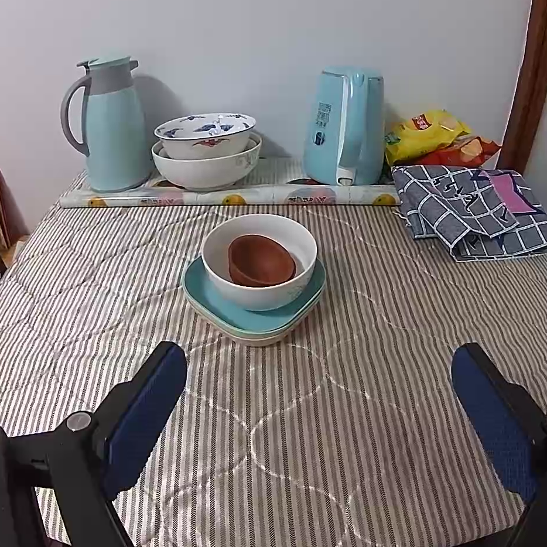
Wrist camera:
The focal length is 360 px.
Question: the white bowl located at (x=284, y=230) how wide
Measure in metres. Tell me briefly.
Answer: Best guess: 0.118 m.

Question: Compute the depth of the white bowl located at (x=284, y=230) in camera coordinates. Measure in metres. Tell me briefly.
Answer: About 0.415 m.

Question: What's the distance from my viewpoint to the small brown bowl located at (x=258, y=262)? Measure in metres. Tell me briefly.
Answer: Its depth is about 0.390 m.

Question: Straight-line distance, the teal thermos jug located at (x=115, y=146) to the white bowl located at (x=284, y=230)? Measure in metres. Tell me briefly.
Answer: Roughly 0.369 m.

